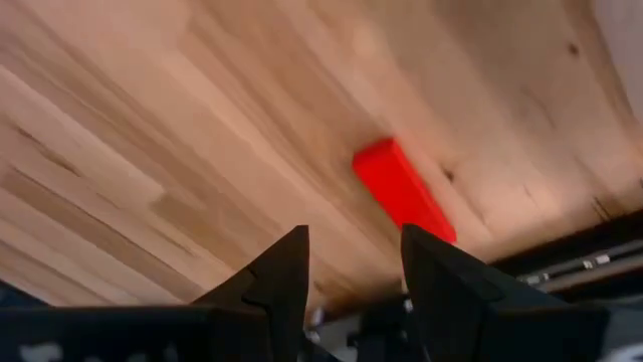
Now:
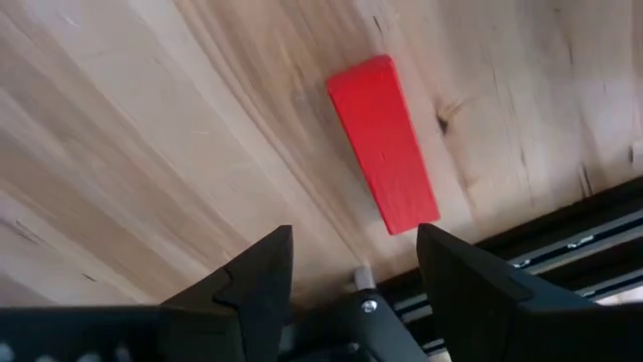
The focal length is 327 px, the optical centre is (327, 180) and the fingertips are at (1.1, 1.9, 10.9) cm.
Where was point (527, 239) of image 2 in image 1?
[543, 257]
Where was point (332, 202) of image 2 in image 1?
[373, 231]
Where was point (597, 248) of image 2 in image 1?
[615, 266]
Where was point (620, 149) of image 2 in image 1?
[630, 182]
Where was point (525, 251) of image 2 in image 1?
[541, 267]
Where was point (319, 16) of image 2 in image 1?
[341, 118]
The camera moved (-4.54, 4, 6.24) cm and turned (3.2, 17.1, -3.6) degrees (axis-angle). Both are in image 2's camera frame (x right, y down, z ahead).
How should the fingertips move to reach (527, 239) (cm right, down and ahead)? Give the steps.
Same point in image 1: (543, 257)
Lens distortion: small
With the camera's turn undone = (543, 257) rotated by (-3.2, -17.1, 3.6) degrees = (420, 274)
Shift in x = 420 − 527 = -107 px
Pixels from centre = 420 − 327 = 93 px
Depth = (focal length × move right − pixels from centre × move ahead) ÷ shift = (327 × (-4.54) − 93 × 6.24) ÷ (-107) = (-1484.58 − 580.32) ÷ (-107) = -2064.9 ÷ (-107) = 19.3 cm
Right of the camera = (x − centre x) × depth ÷ focal length = (527 − 327) × 19.3 ÷ 327 = 11.8 cm
Down from the camera = (y − centre y) × depth ÷ focal length = (239 − 180) × 19.3 ÷ 327 = 3.5 cm
From the fingertips = (right, down, depth) − fingertips = (11.8, 3.5, 19.3) − (1.1, 1.9, 10.9) = (10.7, 1.6, 8.4) cm
If I closed now, would that point be between the fingertips? no
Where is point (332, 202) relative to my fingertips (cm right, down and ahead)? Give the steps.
Same point in image 1: (373, 231)
Lens distortion: small
With the camera's turn undone = (373, 231) rotated by (-3.2, -17.1, 3.6) degrees = (271, 250)
Shift in x = 271 − 332 = -61 px
Pixels from centre = 271 − 327 = -56 px
Depth = (focal length × move right − pixels from centre × move ahead) ÷ shift = (327 × (-4.54) − (-56) × 6.24) ÷ (-61) = (-1484.58 − (-349.44)) ÷ (-61) = -1135.14 ÷ (-61) = 18.6 cm
Right of the camera = (x − centre x) × depth ÷ focal length = (332 − 327) × 18.6 ÷ 327 = 0.3 cm
Down from the camera = (y − centre y) × depth ÷ focal length = (202 − 180) × 18.6 ÷ 327 = 1.3 cm
From the fingertips = (right, down, depth) − fingertips = (0.3, 1.3, 18.6) − (1.1, 1.9, 10.9) = (-0.8, -0.6, 7.7) cm
If I closed now, would that point be between the fingertips? no
